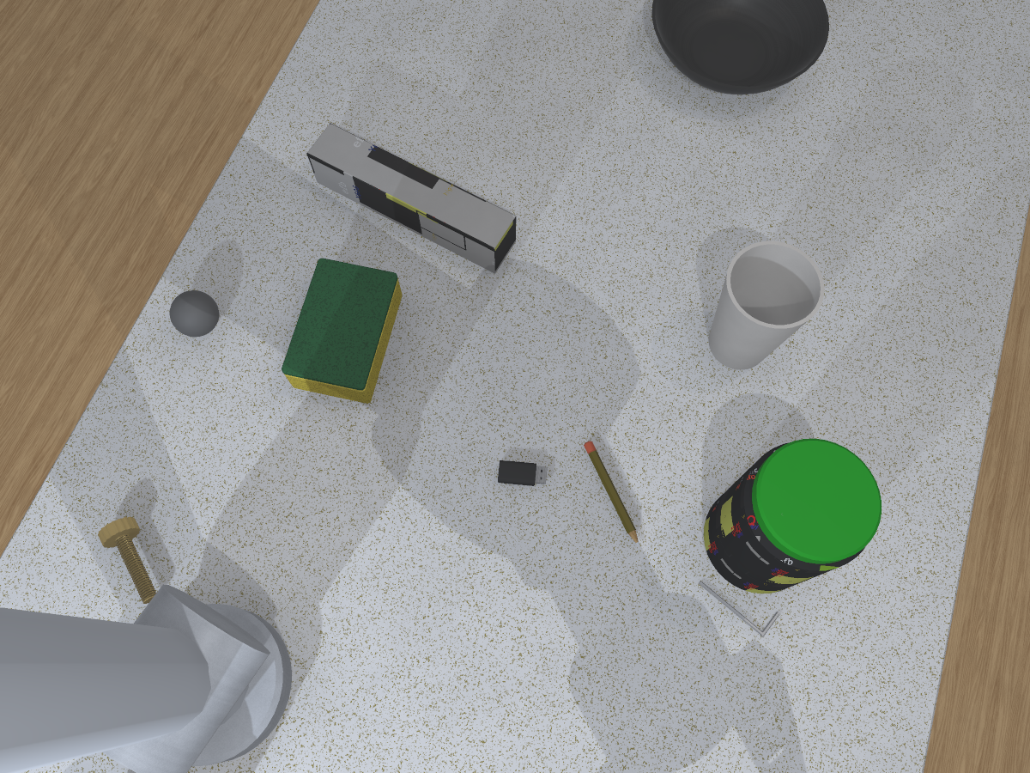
### I want to know how far the sponge located at 343,331 is from the camera.
A: 70.6cm B: 28.0cm C: 112.2cm D: 44.4cm
A: 70.6cm

### At what distance from the camera does the cup located at 768,297 appear?
A: 71.3cm B: 152.5cm C: 326.2cm
A: 71.3cm

### The spot at 705,0 vs the box located at 413,197: is the first one farther from the camera?
A: Yes B: No
A: Yes

### Report the depth value at the pencil located at 611,490.
A: 69.4cm B: 34.2cm
A: 69.4cm

### Tell me the distance from the viewpoint to the spot at 384,276.
A: 72.4cm B: 27.8cm C: 44.9cm D: 17.3cm
A: 72.4cm

